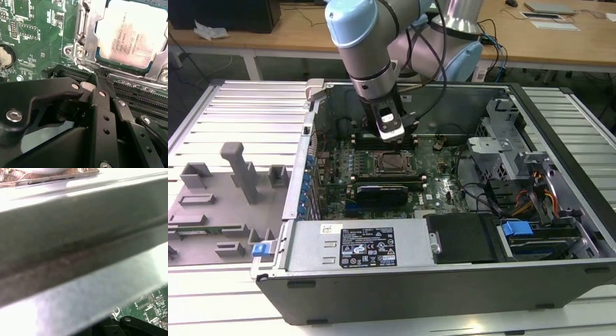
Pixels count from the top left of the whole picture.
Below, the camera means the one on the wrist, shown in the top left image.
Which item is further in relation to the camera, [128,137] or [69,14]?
[69,14]

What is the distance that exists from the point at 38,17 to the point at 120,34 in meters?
0.070

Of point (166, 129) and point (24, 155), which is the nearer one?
point (24, 155)

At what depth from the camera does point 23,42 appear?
0.169 m

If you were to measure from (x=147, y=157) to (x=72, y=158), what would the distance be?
33 millimetres

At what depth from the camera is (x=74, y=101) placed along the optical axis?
106 millimetres

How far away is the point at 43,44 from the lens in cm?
16.3

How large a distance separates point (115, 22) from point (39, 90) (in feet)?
0.234

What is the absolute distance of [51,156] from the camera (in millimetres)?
65

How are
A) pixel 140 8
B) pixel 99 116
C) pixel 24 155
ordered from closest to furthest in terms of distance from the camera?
pixel 24 155 → pixel 99 116 → pixel 140 8

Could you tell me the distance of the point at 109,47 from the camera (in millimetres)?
135

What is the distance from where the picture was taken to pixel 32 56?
0.570 feet

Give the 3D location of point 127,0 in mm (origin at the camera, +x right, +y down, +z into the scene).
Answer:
(27, -53, 116)

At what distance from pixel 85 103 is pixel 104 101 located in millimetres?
11

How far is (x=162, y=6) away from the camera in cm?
11.1

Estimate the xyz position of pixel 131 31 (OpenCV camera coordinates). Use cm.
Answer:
(3.2, -3.6, 12.4)

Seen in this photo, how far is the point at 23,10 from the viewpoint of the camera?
0.153 metres
